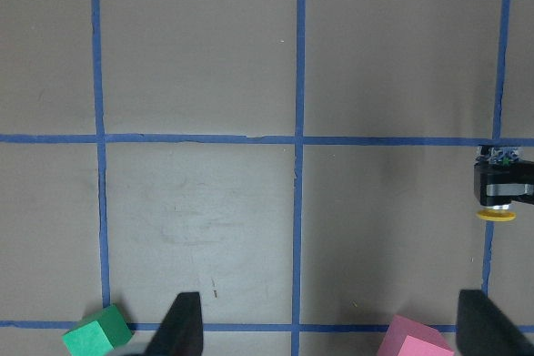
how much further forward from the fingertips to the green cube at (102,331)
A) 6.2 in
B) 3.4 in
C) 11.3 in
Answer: C) 11.3 in
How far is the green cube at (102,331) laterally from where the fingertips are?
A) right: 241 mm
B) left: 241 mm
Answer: B) left: 241 mm
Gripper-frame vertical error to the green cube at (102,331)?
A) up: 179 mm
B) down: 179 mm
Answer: B) down: 179 mm
